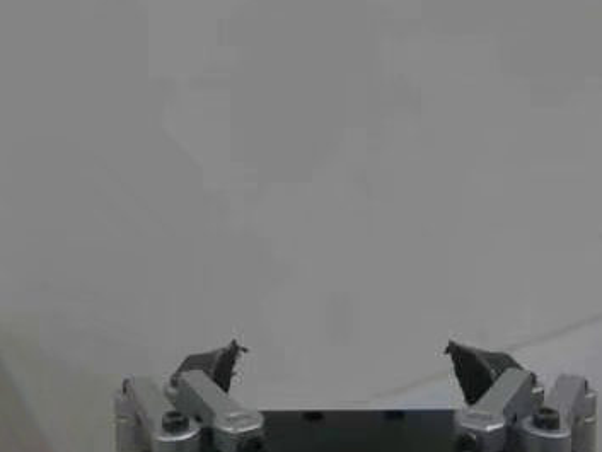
does the spot at pixel (111, 137) exceed 500 millimeters in distance from the camera
Reply YES or NO.
YES
Estimate the camera's range to the spot at pixel (505, 130). Answer in a sentence.
From the lens, the spot at pixel (505, 130) is about 603 millimeters away.
Depth reading at the spot at pixel (263, 45)? Answer in a sentence.
Along the camera's viewing axis, the spot at pixel (263, 45) is 584 millimeters out.
Q: distance between the spot at pixel (345, 435) and the spot at pixel (515, 210)? Answer in a sentence.
In the real scene, the spot at pixel (345, 435) and the spot at pixel (515, 210) are separated by 522 millimeters, point to point.
Which of the two, the spot at pixel (515, 210) or the spot at pixel (345, 435), is further from the camera? Answer in a sentence.
Between the spot at pixel (515, 210) and the spot at pixel (345, 435), the one lying at greater depth is the spot at pixel (515, 210).
Report the point-to-point distance between the spot at pixel (12, 142) and the spot at pixel (111, 137). Answer in a sentence.
The actual distance between the spot at pixel (12, 142) and the spot at pixel (111, 137) is close to 106 millimeters.
